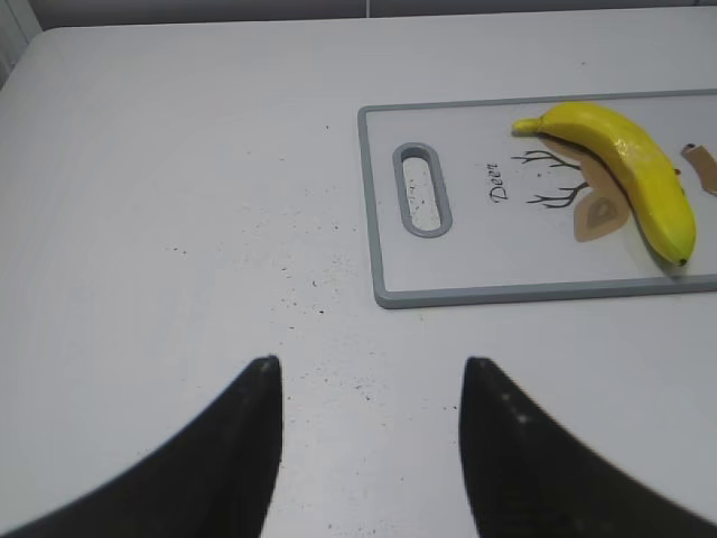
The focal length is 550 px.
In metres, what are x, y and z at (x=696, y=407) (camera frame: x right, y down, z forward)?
(0.204, 0.094, 0.339)

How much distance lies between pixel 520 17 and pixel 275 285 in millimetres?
434

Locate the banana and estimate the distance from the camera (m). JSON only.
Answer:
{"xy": [627, 168], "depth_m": 0.423}

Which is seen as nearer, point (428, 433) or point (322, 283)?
point (428, 433)

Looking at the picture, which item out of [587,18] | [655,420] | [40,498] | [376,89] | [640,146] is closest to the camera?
[40,498]

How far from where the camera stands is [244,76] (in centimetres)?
55.8

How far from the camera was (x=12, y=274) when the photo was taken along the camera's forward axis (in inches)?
16.03

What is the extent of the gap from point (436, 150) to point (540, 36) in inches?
8.81

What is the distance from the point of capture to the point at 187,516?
7.0 centimetres

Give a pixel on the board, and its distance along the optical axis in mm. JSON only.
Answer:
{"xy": [381, 258], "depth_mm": 407}

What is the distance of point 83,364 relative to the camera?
361 mm

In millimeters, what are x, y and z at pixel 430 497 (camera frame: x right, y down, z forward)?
(38, 136, 309)

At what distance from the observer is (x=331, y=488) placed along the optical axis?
0.312 m

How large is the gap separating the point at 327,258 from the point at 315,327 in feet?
0.197

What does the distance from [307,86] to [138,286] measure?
0.262 metres

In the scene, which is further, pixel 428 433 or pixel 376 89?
pixel 376 89

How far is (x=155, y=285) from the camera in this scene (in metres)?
0.400

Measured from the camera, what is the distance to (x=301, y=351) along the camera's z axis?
0.366 meters

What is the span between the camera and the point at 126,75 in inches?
22.03
